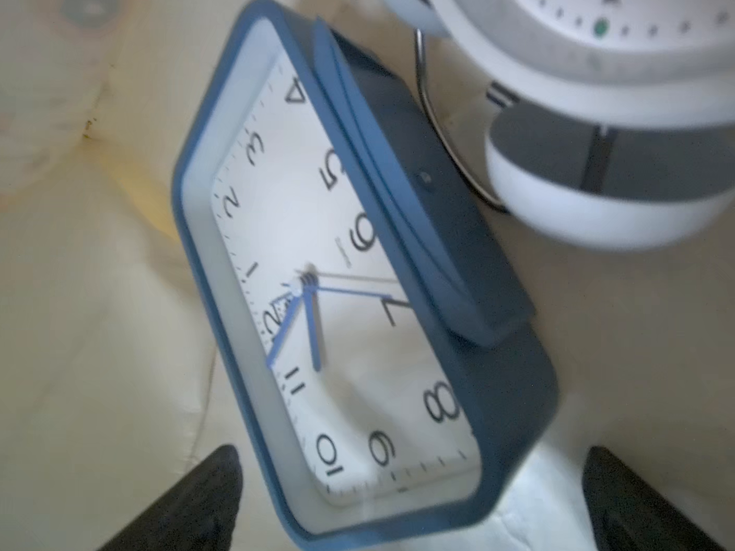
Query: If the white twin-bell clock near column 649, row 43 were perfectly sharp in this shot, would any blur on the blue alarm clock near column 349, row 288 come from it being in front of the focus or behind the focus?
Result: Behind the focus
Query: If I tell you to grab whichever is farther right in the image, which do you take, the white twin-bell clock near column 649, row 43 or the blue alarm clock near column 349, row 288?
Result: The white twin-bell clock
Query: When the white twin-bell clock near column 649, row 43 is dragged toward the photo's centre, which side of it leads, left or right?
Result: Left
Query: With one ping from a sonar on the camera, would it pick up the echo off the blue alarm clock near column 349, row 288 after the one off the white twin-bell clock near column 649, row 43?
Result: Yes
